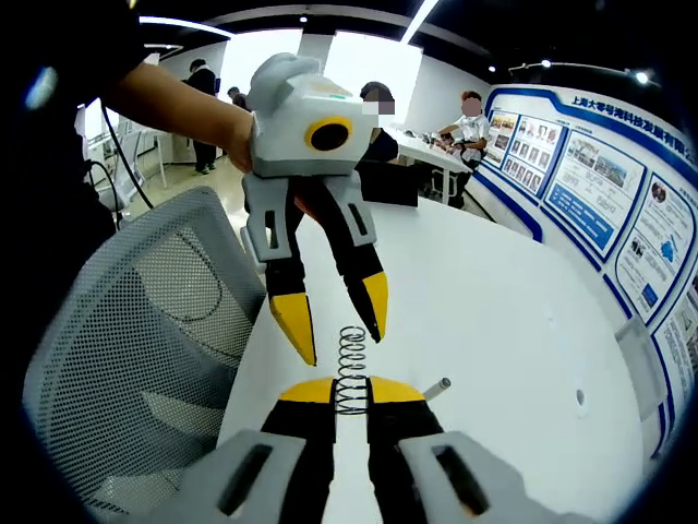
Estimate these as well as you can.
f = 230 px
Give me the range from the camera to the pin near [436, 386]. Looks like 193mm.
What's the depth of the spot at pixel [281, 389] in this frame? Approximately 208mm.
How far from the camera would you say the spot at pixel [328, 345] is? 262mm or so.
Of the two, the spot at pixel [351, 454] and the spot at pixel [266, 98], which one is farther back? It would be the spot at pixel [351, 454].
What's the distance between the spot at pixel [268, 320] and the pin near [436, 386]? They're about 206mm apart.
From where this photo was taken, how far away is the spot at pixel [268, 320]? 267mm.
